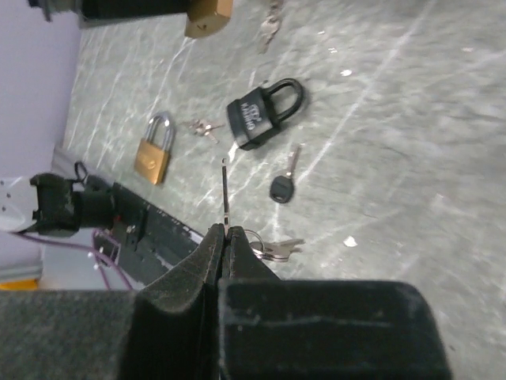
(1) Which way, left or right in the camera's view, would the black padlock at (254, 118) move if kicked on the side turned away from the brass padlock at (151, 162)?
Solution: Left.
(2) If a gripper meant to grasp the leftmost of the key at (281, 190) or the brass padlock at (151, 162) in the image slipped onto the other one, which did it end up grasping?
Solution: The key.
